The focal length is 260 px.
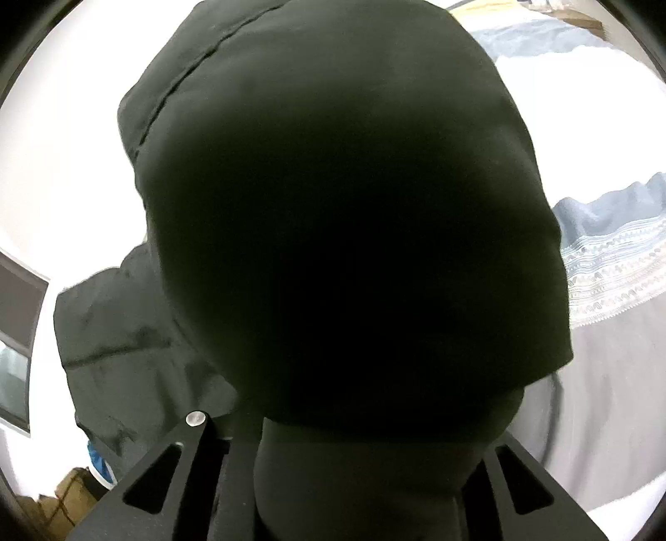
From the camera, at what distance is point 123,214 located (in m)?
1.140
